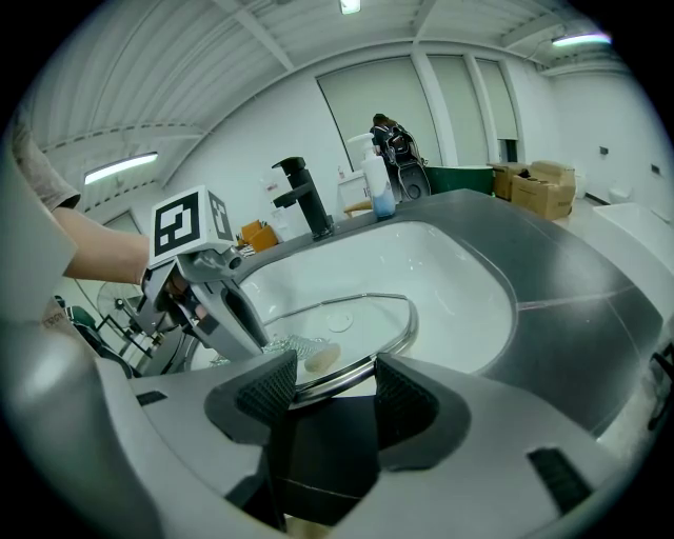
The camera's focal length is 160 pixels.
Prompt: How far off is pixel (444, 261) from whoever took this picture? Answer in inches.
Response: Pixel (444, 261) sits about 8.4 in away.

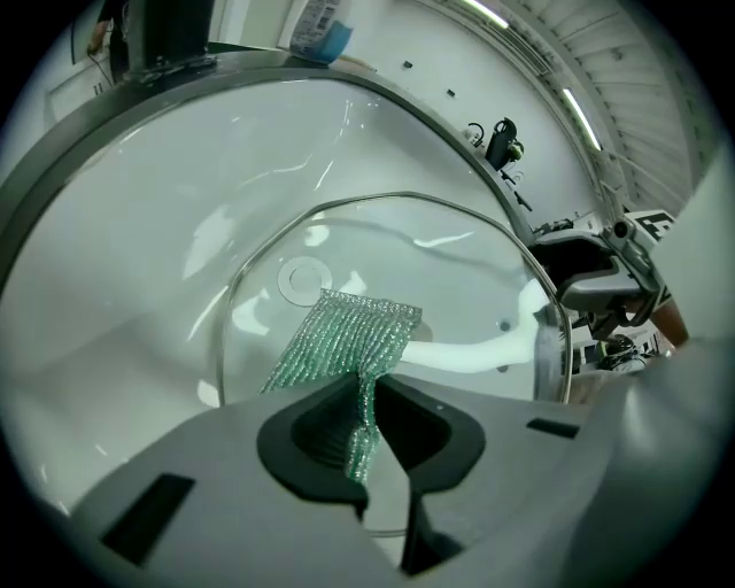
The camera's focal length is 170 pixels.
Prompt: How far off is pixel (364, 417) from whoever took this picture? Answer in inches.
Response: Pixel (364, 417) sits about 3.9 in away.

